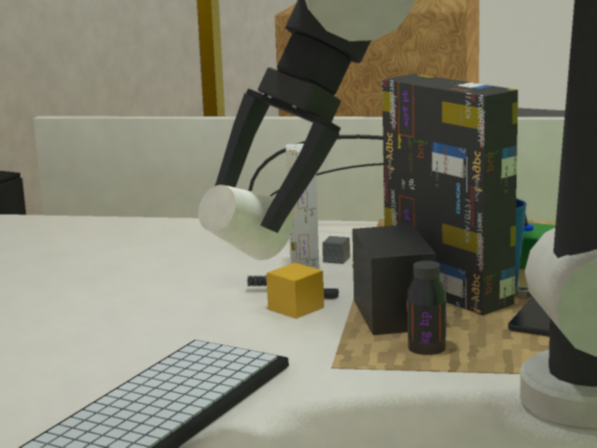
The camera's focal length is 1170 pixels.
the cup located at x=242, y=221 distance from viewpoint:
1.10 meters
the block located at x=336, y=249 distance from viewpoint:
1.69 meters
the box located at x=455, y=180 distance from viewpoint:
1.46 meters
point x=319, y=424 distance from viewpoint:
1.20 meters
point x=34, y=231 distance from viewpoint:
1.91 meters
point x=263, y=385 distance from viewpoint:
1.30 meters
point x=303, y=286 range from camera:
1.49 meters
